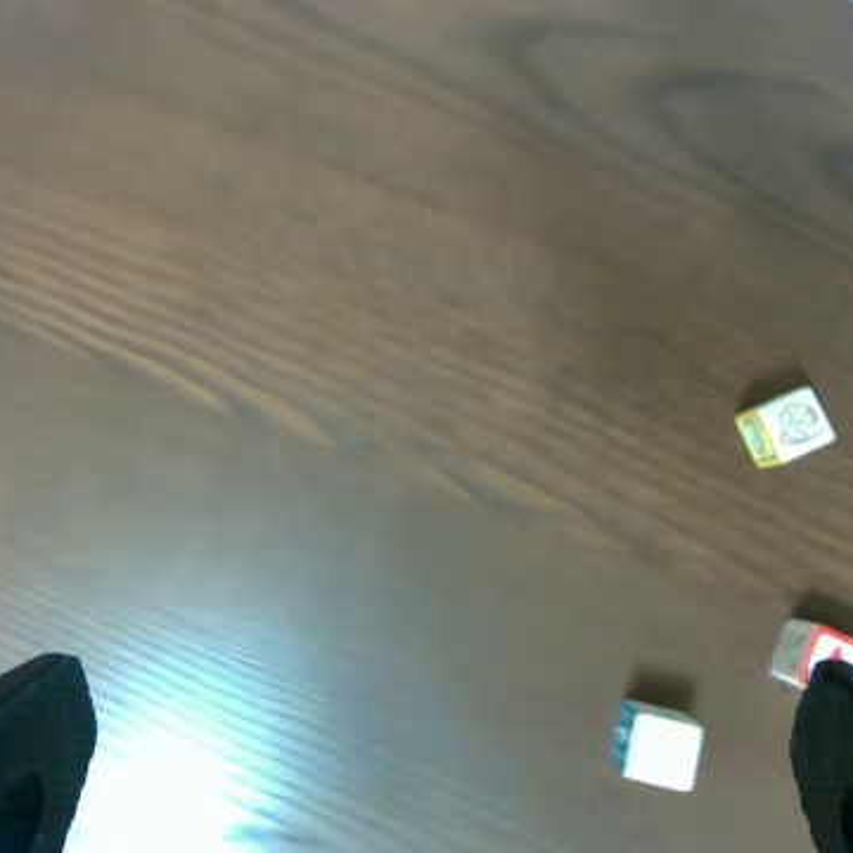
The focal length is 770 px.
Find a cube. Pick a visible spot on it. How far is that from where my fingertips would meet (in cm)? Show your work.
Where the fingertips would meet: pixel (429, 700), depth: about 9.5 cm
Cube: pixel (659, 735), depth: about 35.5 cm
Ahead = object depth - fingertip depth = 35.5 - 9.5 = 26.0 cm
Right of the fingertips: about 10.4 cm
Down from the fingertips: about 10.9 cm
Total distance = sqrt(ahead^2 + right^2 + down^2) = sqrt(26.0^2 + 10.4^2 + 10.9^2) = 30.0 cm
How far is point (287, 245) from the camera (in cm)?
41.2
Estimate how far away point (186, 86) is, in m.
0.423
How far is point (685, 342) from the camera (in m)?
0.412
